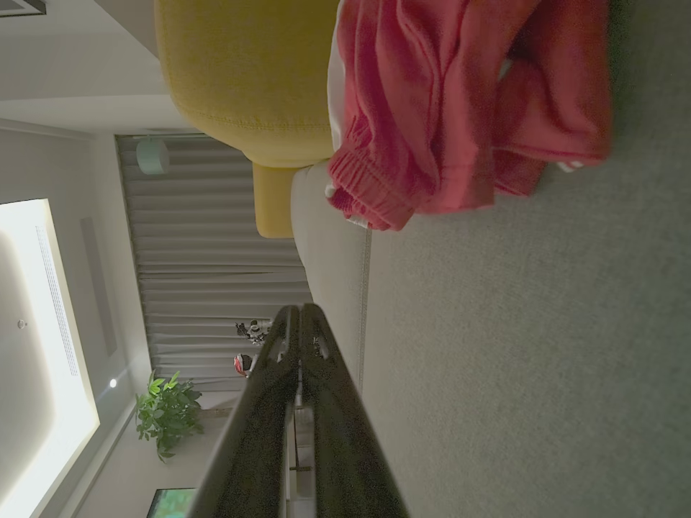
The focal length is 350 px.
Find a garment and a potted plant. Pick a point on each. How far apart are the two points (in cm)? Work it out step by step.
Garment: pixel (455, 134), depth ≈ 14.1 cm
Potted plant: pixel (167, 405), depth ≈ 357.5 cm
Difference across the image ≈ 186.3 cm
Depth difference = 357.5 - 14.1 = 343.4 cm
Distance = √(difference across the image² + depth difference²) = √(186.3² + 343.4²) = 390.7 cm
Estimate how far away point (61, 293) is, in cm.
296.7
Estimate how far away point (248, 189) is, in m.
3.797
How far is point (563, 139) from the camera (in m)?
0.115
